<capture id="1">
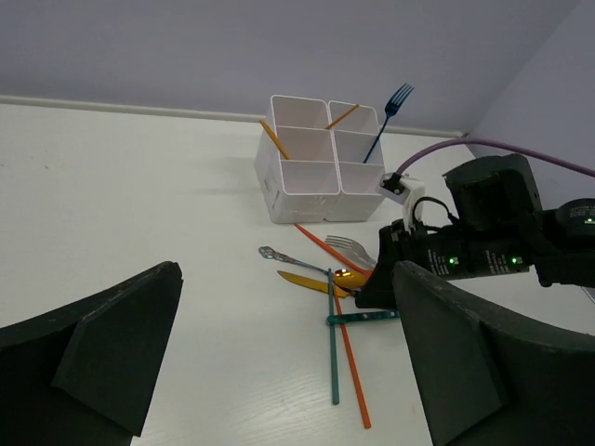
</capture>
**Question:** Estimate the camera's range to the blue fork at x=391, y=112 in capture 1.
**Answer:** 23.5 inches

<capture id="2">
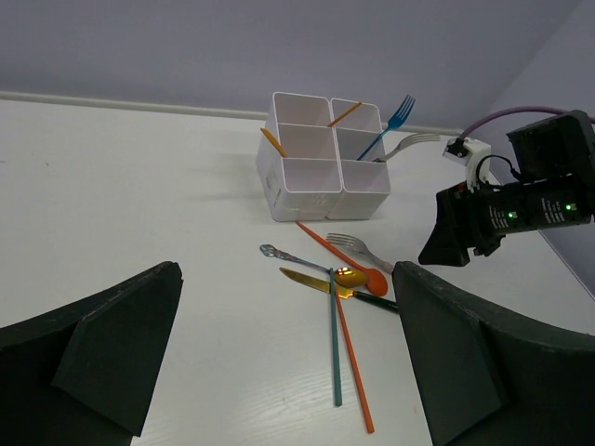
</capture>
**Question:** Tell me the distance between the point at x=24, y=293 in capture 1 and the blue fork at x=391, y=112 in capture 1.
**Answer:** 22.0 inches

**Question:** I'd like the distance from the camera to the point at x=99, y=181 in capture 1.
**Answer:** 20.0 inches

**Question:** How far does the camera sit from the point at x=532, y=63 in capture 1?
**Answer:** 33.0 inches

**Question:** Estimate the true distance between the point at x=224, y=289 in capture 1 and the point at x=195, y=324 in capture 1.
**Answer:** 2.3 inches

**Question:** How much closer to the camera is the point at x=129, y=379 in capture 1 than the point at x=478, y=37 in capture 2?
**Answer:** 24.9 inches

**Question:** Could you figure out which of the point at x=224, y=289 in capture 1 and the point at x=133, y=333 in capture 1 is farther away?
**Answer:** the point at x=224, y=289 in capture 1

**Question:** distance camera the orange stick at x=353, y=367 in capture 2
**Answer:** 17.7 inches

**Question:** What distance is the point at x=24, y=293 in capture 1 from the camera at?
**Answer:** 15.3 inches

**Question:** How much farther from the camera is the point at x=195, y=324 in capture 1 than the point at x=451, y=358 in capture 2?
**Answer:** 13.1 inches

